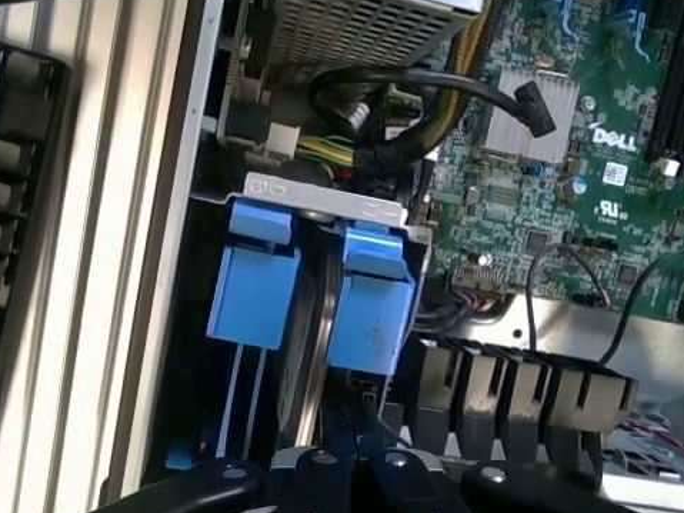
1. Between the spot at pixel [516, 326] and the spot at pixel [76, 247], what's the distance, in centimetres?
25.1 centimetres
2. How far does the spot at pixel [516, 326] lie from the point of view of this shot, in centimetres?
33.5 centimetres
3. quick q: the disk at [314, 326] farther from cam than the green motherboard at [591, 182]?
No
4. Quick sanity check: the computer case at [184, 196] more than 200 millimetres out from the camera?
No
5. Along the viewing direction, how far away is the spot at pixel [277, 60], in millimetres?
231 millimetres
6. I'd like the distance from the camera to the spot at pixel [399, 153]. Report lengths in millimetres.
226 millimetres
